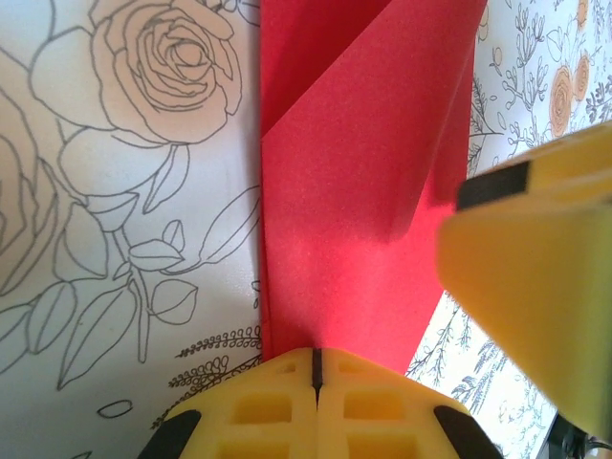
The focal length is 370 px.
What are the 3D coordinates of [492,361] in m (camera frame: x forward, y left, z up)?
(0.189, -0.094, -0.068)

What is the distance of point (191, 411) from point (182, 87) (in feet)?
0.18

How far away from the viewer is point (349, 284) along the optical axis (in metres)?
0.10

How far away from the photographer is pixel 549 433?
0.30m

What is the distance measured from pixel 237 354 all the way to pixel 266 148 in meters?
0.04

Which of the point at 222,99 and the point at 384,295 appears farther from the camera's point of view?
the point at 384,295

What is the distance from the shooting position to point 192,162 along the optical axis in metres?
0.07

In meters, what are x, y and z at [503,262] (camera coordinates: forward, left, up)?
(0.064, -0.034, -0.006)

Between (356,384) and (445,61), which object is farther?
(445,61)

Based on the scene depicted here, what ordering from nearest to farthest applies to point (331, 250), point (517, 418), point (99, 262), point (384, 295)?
point (99, 262), point (331, 250), point (384, 295), point (517, 418)

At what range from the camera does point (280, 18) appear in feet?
0.24

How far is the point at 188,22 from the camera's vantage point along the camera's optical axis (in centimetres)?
6.4

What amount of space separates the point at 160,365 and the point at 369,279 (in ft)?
0.19

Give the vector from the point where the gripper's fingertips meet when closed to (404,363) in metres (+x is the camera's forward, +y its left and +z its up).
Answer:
(0.033, -0.030, -0.011)

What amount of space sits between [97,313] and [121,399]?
0.02 metres

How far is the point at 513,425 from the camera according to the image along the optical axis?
228mm

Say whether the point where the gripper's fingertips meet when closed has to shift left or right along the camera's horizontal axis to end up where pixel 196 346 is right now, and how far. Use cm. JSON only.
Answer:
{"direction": "left", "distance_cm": 2.4}

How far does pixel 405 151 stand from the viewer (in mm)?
104

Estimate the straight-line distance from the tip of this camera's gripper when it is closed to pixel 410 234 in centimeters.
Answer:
5.0

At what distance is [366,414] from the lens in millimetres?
72

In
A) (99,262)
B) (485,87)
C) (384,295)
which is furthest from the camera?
(485,87)

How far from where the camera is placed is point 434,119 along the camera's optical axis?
4.38 inches

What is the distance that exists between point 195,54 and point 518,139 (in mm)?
159

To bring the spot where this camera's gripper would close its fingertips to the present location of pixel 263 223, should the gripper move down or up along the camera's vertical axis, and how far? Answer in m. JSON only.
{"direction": "up", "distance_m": 0.036}

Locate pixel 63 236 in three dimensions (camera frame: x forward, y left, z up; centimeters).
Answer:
(5.6, 3.7, -0.1)

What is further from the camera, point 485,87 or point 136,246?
point 485,87
